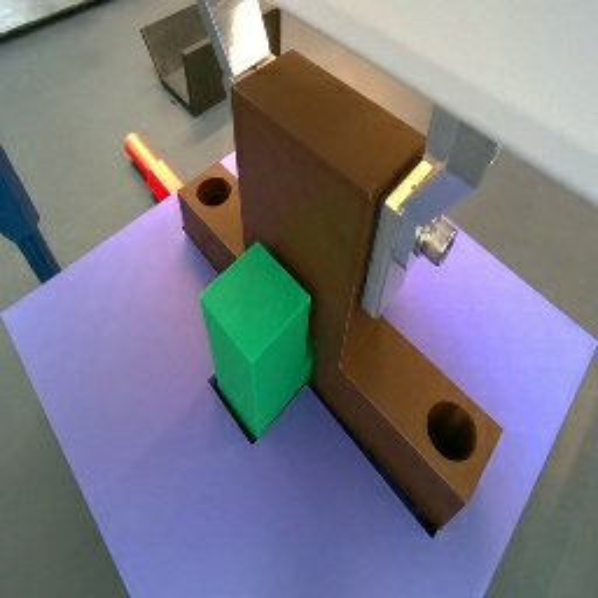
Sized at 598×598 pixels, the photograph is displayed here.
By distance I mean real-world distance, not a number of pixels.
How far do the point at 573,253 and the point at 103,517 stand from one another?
36.0cm

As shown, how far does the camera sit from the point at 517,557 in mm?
197

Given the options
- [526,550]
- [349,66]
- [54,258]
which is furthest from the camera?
[349,66]

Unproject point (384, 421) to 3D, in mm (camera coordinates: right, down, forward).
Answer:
(39, 38, 154)

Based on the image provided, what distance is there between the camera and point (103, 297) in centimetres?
19.9

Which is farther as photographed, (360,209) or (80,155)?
(80,155)

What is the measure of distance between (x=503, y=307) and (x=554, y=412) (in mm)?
49

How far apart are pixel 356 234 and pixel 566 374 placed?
0.492 feet

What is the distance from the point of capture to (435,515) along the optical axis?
0.15m

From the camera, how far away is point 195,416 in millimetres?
171

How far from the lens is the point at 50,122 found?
355 millimetres

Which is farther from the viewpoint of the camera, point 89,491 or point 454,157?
point 89,491

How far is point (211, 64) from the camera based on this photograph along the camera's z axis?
350 mm

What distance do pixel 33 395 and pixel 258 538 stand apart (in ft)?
0.56

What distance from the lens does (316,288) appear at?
0.15 meters

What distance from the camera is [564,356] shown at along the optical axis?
0.19m

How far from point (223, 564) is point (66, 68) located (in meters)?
0.43

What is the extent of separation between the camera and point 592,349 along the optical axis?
0.20m

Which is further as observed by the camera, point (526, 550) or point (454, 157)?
point (526, 550)

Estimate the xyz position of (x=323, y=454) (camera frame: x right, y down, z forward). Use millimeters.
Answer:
(14, 52, 166)

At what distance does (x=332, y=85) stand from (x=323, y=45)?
0.35 meters

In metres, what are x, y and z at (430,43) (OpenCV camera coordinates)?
(0.025, -0.035, 0.065)

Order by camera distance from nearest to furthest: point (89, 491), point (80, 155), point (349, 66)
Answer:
point (89, 491), point (80, 155), point (349, 66)
